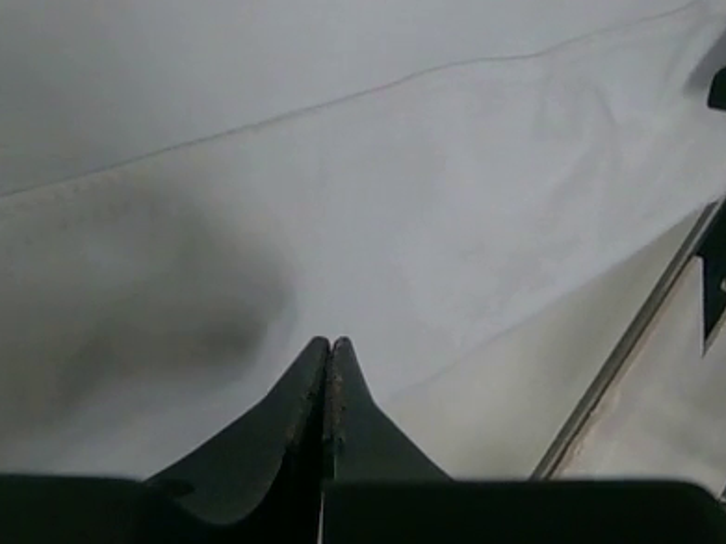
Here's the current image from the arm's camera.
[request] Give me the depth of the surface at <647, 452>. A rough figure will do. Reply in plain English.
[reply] The camera is 19 in from the surface at <647, 452>.
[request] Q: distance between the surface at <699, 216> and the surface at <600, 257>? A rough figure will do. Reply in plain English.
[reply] Just about 5 in.
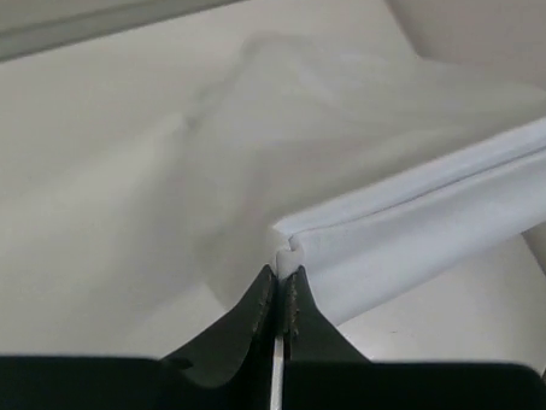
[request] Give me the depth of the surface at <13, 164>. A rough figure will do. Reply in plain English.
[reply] The camera is 16 in from the surface at <13, 164>.
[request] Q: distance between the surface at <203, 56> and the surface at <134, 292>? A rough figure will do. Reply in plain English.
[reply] Just about 11 in.
